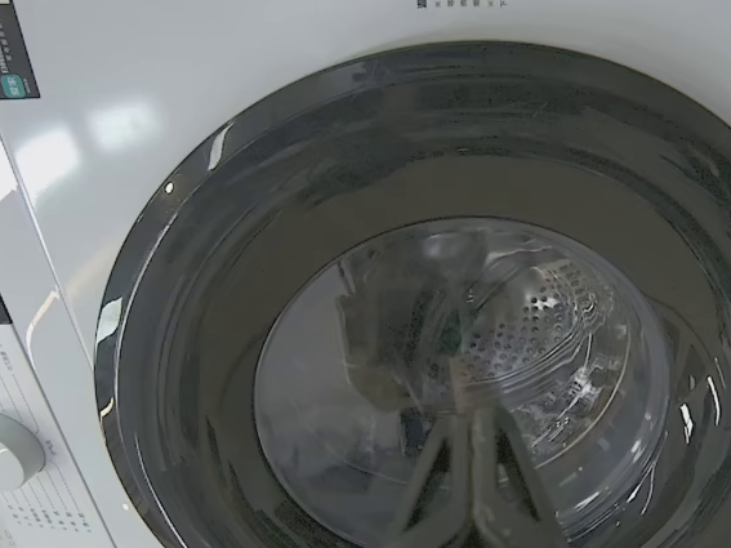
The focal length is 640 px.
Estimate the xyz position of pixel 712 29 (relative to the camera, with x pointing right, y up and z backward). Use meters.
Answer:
(0.164, 0.117, -0.287)

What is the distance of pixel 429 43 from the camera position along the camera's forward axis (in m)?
0.308

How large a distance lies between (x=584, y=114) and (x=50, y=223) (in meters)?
0.300

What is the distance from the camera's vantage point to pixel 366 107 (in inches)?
12.29

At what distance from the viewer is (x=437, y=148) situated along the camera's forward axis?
316mm

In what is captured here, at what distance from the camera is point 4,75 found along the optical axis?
1.143 feet

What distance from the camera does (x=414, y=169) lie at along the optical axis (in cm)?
32.2

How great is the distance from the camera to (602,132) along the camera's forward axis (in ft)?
0.979

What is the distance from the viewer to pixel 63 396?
449mm

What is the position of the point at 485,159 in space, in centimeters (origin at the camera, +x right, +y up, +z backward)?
(6.0, 5.7, -31.5)

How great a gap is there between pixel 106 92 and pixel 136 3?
48mm

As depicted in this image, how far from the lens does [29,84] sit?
13.72 inches

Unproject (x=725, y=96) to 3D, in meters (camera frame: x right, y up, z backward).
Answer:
(0.178, 0.090, -0.298)

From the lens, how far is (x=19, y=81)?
1.144 ft
